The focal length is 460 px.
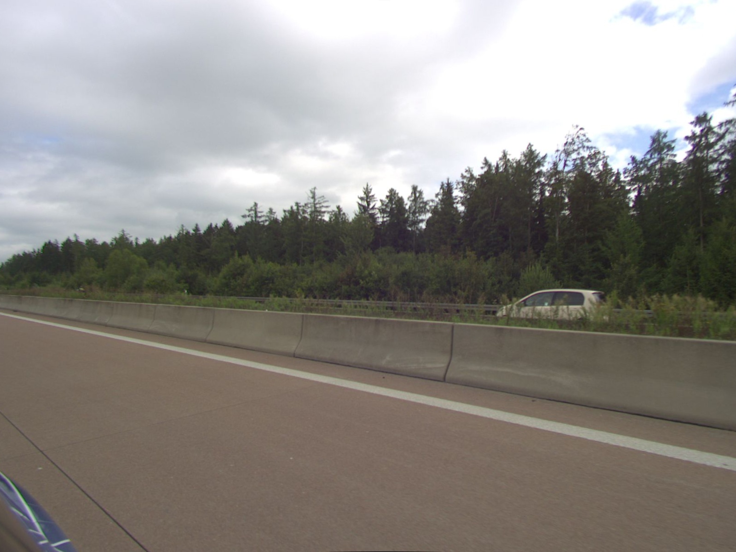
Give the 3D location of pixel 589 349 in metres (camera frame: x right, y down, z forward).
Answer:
(2.61, 0.84, 5.30)

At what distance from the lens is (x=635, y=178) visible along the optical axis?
63798mm

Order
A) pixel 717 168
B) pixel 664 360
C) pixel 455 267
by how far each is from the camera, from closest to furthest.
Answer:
pixel 664 360 < pixel 455 267 < pixel 717 168

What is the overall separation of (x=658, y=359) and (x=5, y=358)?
11.5 m

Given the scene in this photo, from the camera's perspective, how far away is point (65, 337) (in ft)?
43.0

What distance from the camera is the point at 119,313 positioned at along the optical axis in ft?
52.3

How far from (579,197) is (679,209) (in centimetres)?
1339

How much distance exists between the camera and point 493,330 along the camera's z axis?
20.2ft

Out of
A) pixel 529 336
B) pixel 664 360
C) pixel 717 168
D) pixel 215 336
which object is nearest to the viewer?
pixel 664 360

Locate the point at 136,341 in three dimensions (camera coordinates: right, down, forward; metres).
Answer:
(-5.81, 1.61, 11.83)

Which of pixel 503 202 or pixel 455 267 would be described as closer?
pixel 455 267

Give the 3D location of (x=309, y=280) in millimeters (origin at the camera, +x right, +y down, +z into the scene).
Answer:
(-8132, 639, 64656)

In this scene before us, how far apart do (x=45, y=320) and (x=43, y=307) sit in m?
4.38

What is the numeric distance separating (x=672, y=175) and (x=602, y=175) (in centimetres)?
1384

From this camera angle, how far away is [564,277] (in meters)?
61.7

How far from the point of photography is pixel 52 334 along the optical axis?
14.1 meters

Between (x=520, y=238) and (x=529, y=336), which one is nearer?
(x=529, y=336)

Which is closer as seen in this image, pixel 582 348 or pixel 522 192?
pixel 582 348

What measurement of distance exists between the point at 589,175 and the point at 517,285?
30934 millimetres

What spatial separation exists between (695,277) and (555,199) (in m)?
25.8

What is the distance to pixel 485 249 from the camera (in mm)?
72898

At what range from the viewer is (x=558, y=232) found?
210 ft

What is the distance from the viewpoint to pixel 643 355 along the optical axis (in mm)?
4948
